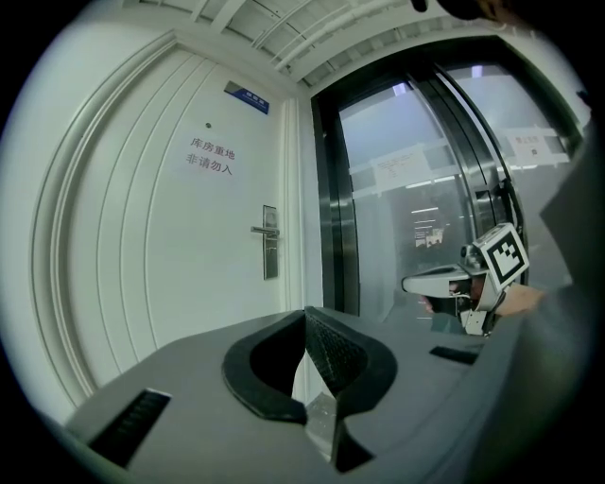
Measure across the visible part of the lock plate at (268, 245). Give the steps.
True size ≈ 33.3 cm
Opposite edges: (270, 207), (270, 278)
Size in pixels = 278 - 207 = 71 px
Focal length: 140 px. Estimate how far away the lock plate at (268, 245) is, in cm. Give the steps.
Distance from the camera = focal length × true size / size in pixels = 140 × 33.3 / 71 = 65.7 cm
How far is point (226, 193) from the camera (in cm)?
50.6
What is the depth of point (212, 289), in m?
0.426
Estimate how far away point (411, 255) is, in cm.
67.2
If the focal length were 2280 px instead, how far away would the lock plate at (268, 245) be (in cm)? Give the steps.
Distance from the camera = focal length × true size / size in pixels = 2280 × 33.3 / 71 = 1069.4 cm
